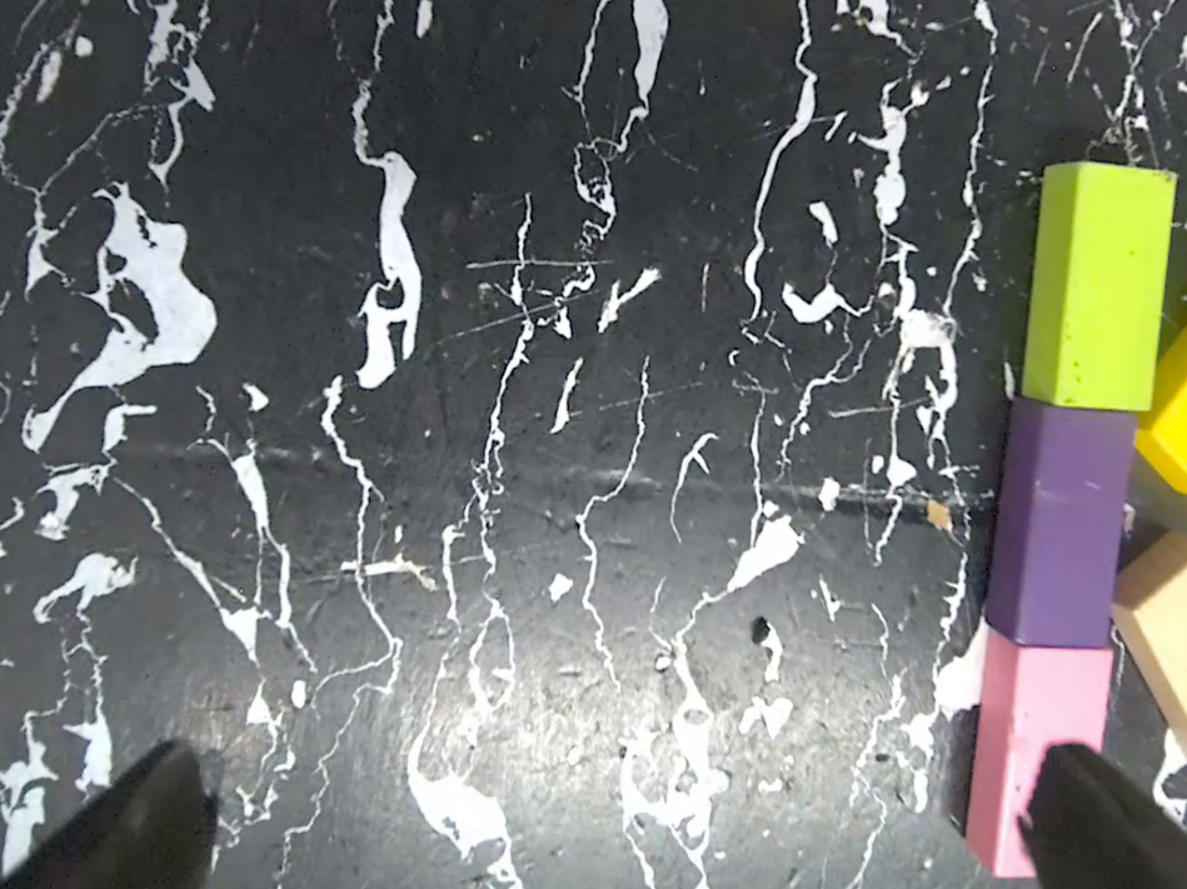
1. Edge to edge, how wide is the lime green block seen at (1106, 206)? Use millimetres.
Side to side, the width of the lime green block seen at (1106, 206) is about 33 mm.
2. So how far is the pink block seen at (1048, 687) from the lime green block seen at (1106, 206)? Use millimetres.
The Euclidean distance from the pink block seen at (1048, 687) to the lime green block seen at (1106, 206) measures 121 mm.
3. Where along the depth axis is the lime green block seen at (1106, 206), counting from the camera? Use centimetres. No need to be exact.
The lime green block seen at (1106, 206) sits 22 cm from the camera.
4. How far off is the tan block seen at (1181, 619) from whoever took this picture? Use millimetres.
From the lens, the tan block seen at (1181, 619) is about 234 mm away.
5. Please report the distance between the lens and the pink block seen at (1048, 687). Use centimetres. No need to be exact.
The pink block seen at (1048, 687) has a depth from the camera of 23 cm.
